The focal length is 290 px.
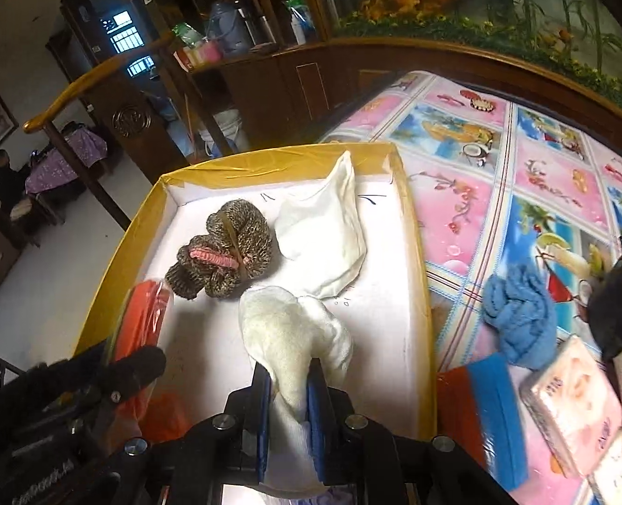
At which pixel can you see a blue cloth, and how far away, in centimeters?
(519, 321), 13.1 centimeters

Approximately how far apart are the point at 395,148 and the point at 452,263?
3.98 inches

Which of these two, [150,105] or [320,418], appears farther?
[150,105]

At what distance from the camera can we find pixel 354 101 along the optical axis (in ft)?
1.306

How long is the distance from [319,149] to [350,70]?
1215 millimetres

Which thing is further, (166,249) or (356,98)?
(356,98)

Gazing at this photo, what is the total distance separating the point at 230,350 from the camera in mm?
179

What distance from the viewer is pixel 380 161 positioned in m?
0.237

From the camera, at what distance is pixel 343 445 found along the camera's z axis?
67 mm

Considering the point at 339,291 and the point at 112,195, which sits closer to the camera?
the point at 339,291

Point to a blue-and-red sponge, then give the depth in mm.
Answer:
(486, 417), 110 mm

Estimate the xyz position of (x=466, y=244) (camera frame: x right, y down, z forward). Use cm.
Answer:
(12.4, -1.0, 20.5)

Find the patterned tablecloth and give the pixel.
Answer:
(545, 179)

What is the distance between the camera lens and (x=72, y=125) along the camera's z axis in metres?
2.638

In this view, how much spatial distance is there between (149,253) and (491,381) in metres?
0.291

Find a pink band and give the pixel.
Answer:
(220,256)

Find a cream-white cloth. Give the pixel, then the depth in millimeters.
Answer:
[288, 333], 107 millimeters

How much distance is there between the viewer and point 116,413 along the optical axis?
10.1cm

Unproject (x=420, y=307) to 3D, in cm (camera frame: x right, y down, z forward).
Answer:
(6.1, 2.9, 14.9)

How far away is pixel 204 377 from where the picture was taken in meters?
0.168

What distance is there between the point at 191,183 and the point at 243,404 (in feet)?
0.809

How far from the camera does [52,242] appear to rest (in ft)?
7.195

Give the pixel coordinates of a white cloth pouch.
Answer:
(328, 240)
